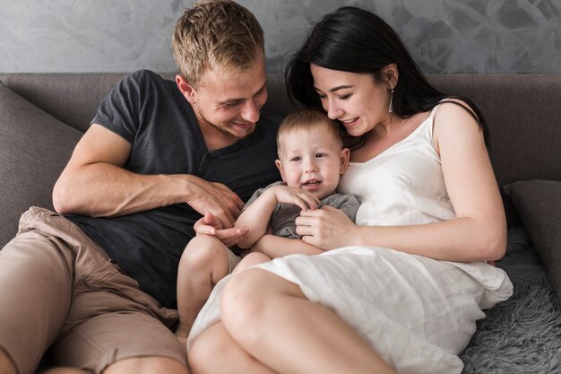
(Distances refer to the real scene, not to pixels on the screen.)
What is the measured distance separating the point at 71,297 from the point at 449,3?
1605mm

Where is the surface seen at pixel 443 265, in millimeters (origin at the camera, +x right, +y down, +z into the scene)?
(413, 198, 1493)

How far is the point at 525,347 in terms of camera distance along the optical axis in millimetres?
1493

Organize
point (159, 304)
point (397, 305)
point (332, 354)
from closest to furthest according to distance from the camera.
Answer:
point (332, 354) < point (397, 305) < point (159, 304)

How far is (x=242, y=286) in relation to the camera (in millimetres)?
1261

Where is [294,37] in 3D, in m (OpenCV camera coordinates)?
(0.05, -0.56, 2.20)

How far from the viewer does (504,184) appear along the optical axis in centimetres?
214

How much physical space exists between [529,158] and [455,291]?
853 millimetres

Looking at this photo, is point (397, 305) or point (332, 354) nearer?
point (332, 354)

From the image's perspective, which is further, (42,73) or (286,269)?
(42,73)

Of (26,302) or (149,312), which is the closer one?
(26,302)

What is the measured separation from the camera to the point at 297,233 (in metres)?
1.67

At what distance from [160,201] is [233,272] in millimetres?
358

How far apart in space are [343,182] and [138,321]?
2.44 ft

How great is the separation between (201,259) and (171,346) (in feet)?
0.84

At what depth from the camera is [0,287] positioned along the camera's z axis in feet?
4.29

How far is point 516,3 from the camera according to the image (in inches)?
83.0

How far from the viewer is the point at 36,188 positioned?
6.39ft

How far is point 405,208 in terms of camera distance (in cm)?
161

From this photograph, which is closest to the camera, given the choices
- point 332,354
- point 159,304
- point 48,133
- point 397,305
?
point 332,354

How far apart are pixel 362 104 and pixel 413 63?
0.24 m

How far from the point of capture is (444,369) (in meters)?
1.35

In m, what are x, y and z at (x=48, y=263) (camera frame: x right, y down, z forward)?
(-0.57, 0.19, 1.45)
